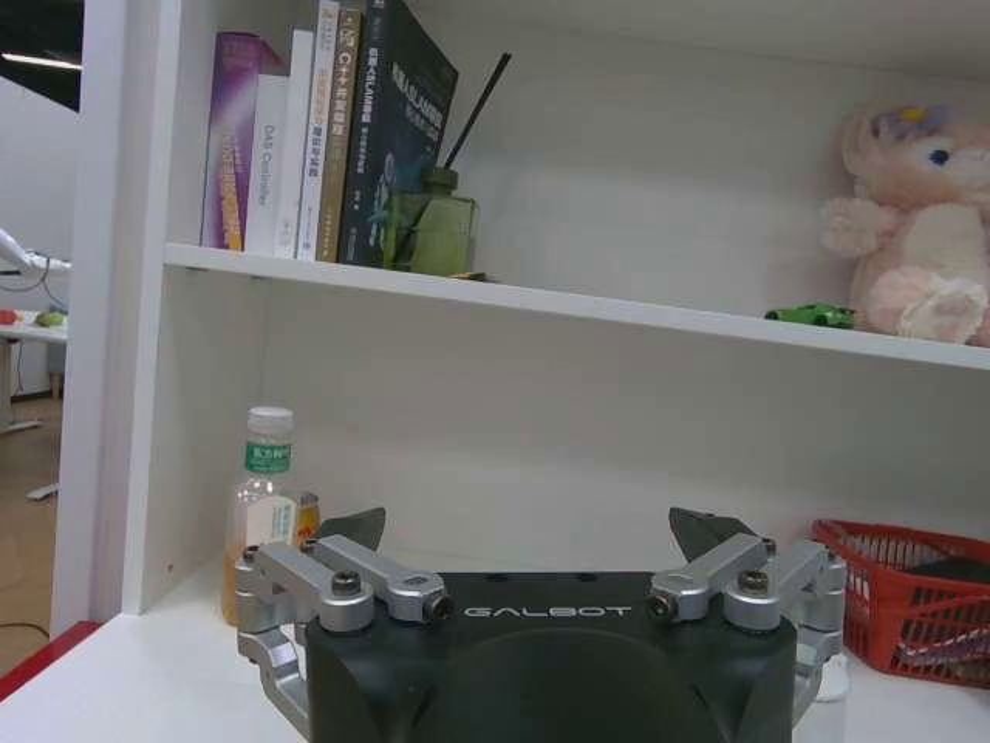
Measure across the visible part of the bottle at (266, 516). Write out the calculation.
Real size ≈ 5.8 cm
Opposite edges: (230, 513), (294, 520)
Apparent size = √((294 − 230)² + (520 − 513)²) = 64 px
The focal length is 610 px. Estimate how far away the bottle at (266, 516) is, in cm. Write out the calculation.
Distance from the camera = focal length × real size ÷ apparent size = 610 × 5.8 ÷ 64 = 55.3 cm
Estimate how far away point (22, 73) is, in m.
4.229
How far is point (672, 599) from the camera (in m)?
0.133
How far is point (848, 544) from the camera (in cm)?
72.3
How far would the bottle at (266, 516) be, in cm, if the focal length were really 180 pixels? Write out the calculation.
Distance from the camera = focal length × real size ÷ apparent size = 180 × 5.8 ÷ 64 = 16.3 cm
